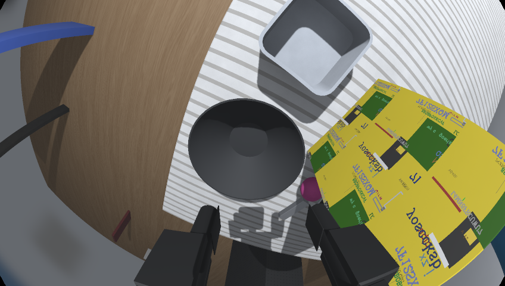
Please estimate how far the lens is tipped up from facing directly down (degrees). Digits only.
29
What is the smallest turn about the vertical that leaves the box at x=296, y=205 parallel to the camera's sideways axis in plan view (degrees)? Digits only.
50
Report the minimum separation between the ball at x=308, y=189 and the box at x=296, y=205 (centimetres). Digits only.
1.9
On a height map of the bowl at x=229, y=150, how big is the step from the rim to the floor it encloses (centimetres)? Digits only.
4.9
